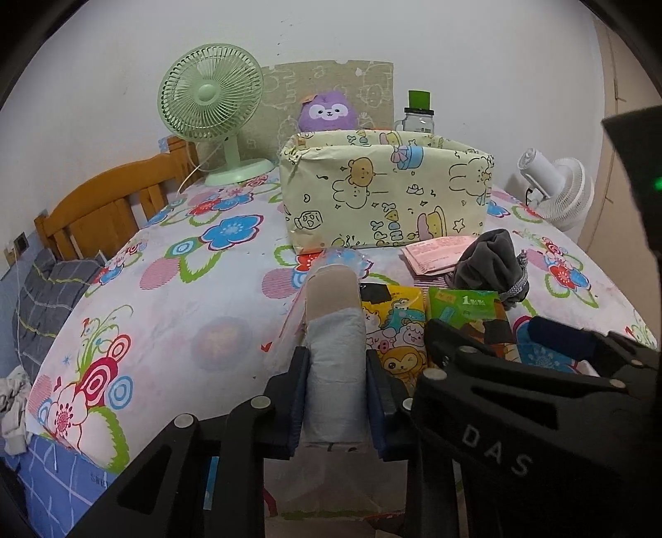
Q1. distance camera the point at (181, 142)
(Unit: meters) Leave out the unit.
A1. 0.508

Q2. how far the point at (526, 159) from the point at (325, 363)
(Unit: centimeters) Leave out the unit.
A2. 84.6

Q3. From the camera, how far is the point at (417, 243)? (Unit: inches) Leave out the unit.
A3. 8.8

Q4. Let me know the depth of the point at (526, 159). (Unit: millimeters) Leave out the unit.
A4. 533

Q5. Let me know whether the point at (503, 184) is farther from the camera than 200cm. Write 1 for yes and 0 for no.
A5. 0

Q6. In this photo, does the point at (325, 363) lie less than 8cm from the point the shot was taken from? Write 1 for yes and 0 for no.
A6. 0

